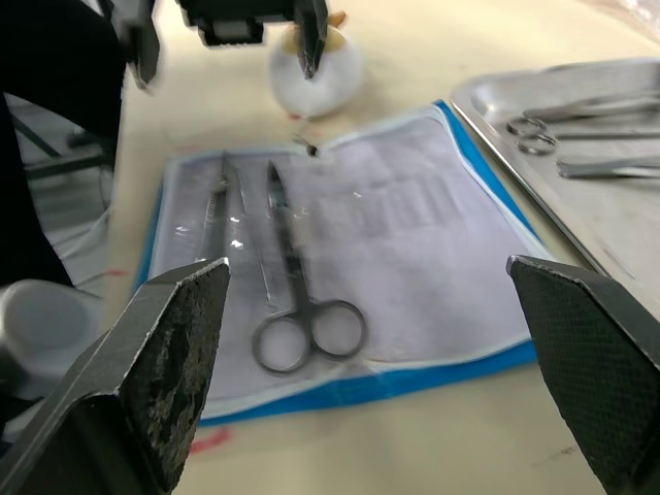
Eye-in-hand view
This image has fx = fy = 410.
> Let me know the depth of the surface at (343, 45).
26.1 cm
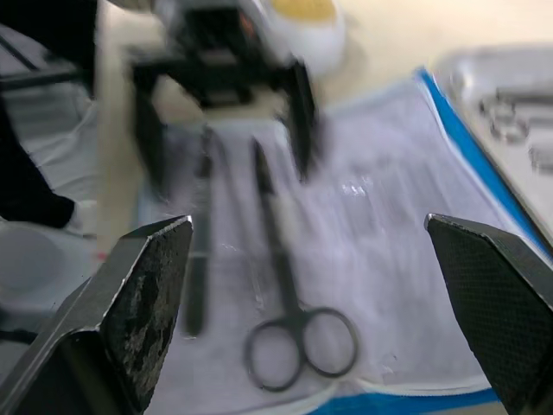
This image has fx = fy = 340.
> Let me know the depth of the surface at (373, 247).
17.3 cm
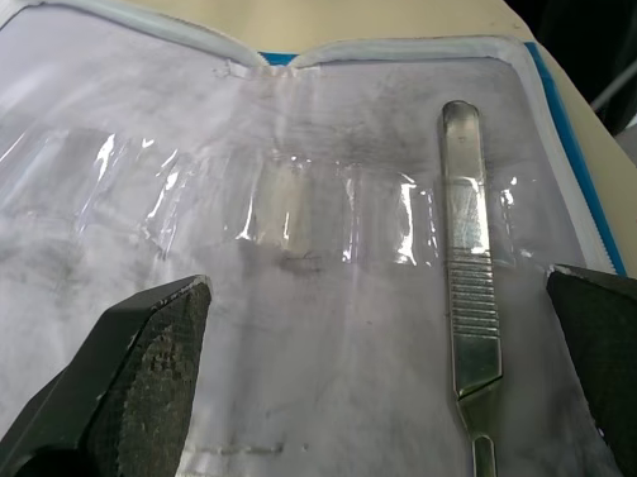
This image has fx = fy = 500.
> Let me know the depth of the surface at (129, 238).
12.9 cm
